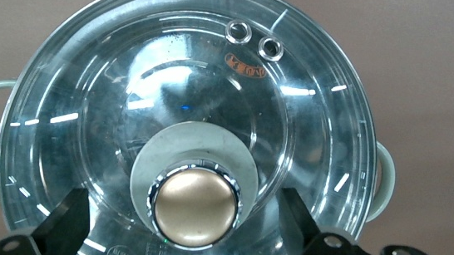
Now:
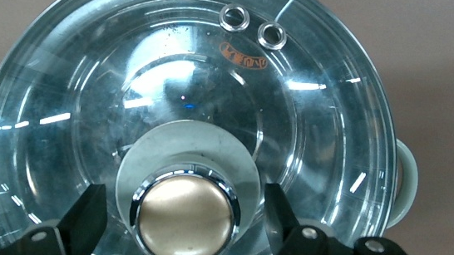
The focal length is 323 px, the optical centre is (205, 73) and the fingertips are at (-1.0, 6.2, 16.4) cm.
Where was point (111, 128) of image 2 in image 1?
[115, 127]
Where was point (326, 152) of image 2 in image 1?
[314, 152]
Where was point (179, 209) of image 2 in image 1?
[191, 198]
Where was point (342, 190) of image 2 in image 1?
[329, 185]
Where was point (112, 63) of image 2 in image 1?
[117, 67]
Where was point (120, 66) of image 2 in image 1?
[125, 70]
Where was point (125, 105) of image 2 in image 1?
[129, 106]
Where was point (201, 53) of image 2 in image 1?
[202, 60]
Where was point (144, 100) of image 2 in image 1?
[148, 102]
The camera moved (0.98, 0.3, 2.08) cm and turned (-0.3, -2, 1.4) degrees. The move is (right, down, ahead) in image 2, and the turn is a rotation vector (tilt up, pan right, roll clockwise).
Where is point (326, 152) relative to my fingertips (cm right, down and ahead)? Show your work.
Match in image 1: (314, 152)
Lens distortion: small
Corrected for the turn = (314, 152) rotated by (0.3, 2, -1.4) degrees = (328, 148)
Disparity in y = 148 - 152 = -4 px, too small to triangulate
Depth by eye: about 18.7 cm
Right of the camera = (x - centre x) * depth / focal length = (326 - 205) * 18.7 / 323 = 7.0 cm
Down from the camera = (y - centre y) * depth / focal length = (152 - 73) * 18.7 / 323 = 4.6 cm
Offset = (right, down, depth) - fingertips = (7.0, 4.6, 18.7) - (-1.0, 6.2, 16.4) = (8.0, -1.6, 2.3) cm
If I closed now, would that point be between the fingertips? no
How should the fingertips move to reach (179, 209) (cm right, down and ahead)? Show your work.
Match in image 1: (191, 198)
Lens distortion: small
Corrected for the turn = (191, 198) rotated by (0.3, 2, -1.4) degrees = (205, 196)
Disparity in x = 205 - 179 = 26 px
Pixels from centre = 205 - 205 = 0 px
Depth = (focal length * move right - pixels from centre * move ahead) / disparity = (323 * 0.98 - 0 * 2.08) / 26 = (316.54 - 0) / 26 = 316.54 / 26 = 12.2 cm
Right of the camera = (x - centre x) * depth / focal length = (179 - 205) * 12.2 / 323 = -1.0 cm
Down from the camera = (y - centre y) * depth / focal length = (209 - 73) * 12.2 / 323 = 5.1 cm
Offset = (right, down, depth) - fingertips = (-1.0, 5.1, 12.2) - (-1.0, 6.2, 16.4) = (0.0, -1.1, -4.2) cm
If I closed now, would that point be between the fingertips? maybe
